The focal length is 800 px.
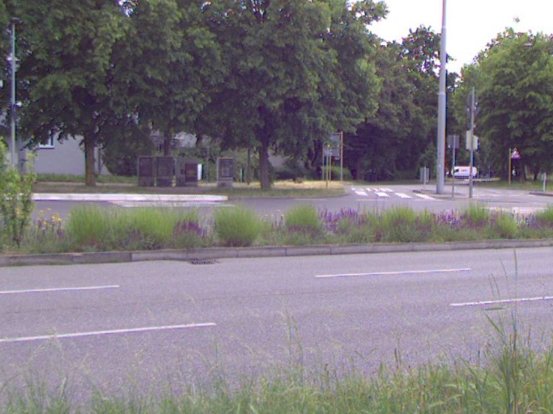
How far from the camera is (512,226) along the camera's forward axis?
18.8 metres

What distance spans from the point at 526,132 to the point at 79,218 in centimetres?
5195

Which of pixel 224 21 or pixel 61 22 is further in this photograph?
pixel 224 21

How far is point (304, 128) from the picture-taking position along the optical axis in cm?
3518

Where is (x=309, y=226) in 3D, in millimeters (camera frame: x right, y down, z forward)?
(680, 360, 16252)

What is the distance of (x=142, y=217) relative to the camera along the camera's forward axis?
47.4ft

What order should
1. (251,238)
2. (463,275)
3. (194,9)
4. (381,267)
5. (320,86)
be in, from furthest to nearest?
1. (320,86)
2. (194,9)
3. (251,238)
4. (381,267)
5. (463,275)

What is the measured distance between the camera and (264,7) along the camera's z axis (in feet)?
101

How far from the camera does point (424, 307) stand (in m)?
8.67

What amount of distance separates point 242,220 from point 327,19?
815 inches

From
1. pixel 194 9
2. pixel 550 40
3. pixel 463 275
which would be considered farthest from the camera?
pixel 550 40

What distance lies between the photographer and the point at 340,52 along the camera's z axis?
34484 millimetres

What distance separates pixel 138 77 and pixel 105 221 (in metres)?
17.3

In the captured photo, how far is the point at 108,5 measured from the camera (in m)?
31.0

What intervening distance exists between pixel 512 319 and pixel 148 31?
25.5m

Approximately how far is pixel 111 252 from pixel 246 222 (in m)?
2.79

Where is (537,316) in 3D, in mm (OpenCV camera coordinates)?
(2712, 1096, 8244)

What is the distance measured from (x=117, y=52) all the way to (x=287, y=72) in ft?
22.5

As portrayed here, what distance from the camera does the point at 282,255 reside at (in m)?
13.9

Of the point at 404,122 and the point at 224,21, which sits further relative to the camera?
the point at 404,122

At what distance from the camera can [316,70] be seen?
1314 inches

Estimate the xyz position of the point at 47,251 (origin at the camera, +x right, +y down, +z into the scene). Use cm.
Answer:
(-378, 70, 1335)

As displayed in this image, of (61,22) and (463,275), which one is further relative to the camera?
(61,22)
